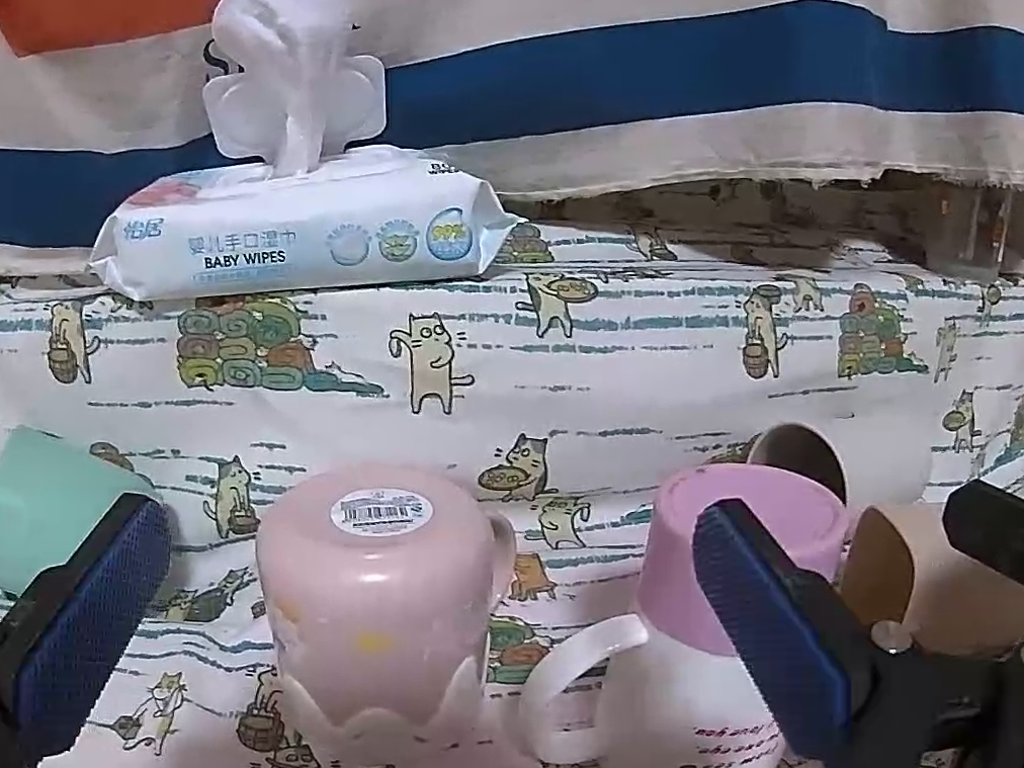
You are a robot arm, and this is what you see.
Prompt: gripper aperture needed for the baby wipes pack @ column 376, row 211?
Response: 2.3 inches.

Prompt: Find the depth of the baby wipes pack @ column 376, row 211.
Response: 11.9 inches.

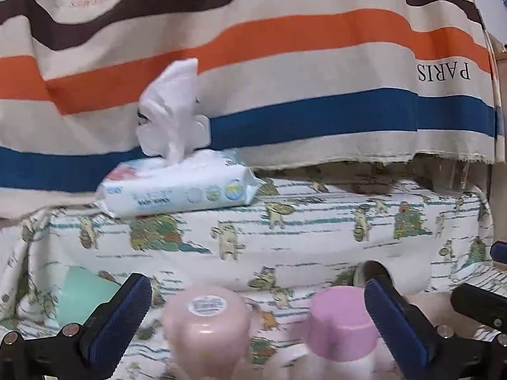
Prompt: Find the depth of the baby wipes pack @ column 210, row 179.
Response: 12.2 inches.

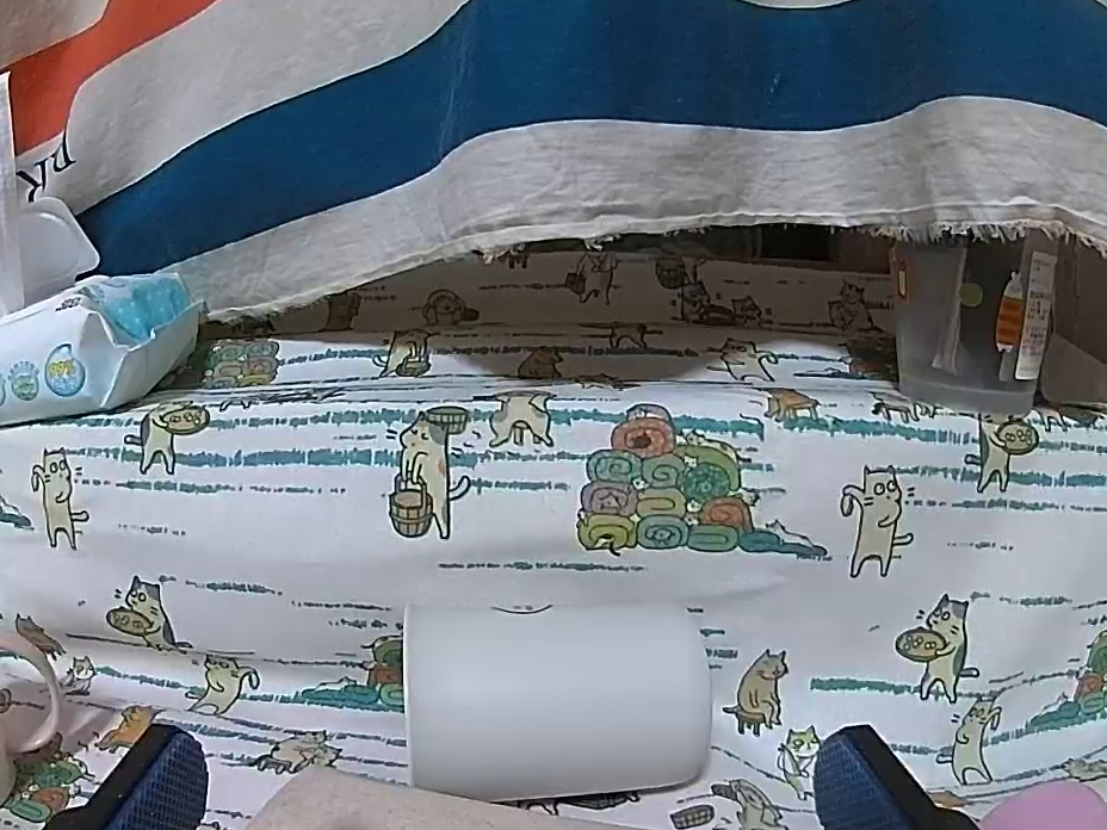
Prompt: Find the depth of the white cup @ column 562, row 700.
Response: 9.9 inches.

